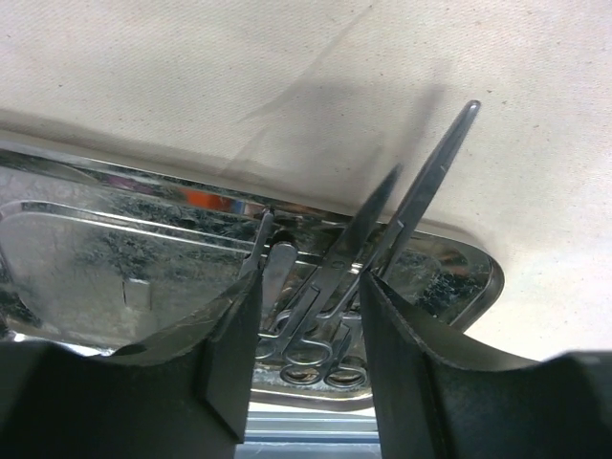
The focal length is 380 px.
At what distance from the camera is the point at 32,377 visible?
0.108 feet

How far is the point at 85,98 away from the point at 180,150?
0.099 feet

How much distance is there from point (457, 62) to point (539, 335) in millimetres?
164

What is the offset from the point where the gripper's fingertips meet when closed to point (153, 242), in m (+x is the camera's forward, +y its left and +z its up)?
(0.002, 0.063, 0.015)

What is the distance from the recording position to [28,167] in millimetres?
127

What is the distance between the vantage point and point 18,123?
4.62 inches

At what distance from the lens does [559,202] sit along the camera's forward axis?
137 millimetres

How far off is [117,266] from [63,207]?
0.03 metres

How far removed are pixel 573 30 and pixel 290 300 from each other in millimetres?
138

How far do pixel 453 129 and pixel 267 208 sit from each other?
68 millimetres

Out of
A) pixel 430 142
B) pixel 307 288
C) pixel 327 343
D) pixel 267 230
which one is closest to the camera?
pixel 430 142

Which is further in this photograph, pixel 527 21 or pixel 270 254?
pixel 270 254

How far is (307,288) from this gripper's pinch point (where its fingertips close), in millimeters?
18

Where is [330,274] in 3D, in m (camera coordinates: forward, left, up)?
(0.160, -0.007, -0.017)

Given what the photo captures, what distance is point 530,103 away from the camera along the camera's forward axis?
110mm

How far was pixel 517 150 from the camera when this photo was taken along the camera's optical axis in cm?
12.2

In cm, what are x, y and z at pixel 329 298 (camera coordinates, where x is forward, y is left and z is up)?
(17.1, -0.7, -2.9)

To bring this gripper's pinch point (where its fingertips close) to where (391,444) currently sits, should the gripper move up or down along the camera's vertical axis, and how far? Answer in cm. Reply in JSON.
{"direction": "down", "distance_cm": 3.2}

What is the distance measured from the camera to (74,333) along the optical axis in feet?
0.65

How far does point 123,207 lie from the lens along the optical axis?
138 mm

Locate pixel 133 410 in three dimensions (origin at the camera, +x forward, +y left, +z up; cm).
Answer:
(5.0, 2.4, -2.4)

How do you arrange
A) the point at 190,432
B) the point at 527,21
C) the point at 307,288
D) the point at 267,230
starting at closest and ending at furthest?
1. the point at 190,432
2. the point at 527,21
3. the point at 267,230
4. the point at 307,288

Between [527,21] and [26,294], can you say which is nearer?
[527,21]

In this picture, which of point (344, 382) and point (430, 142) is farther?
point (344, 382)

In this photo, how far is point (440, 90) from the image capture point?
0.11 meters

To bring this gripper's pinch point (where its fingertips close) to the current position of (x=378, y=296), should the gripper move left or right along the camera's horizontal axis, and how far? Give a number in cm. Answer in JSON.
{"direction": "right", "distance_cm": 2.1}

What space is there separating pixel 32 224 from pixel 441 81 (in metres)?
0.16
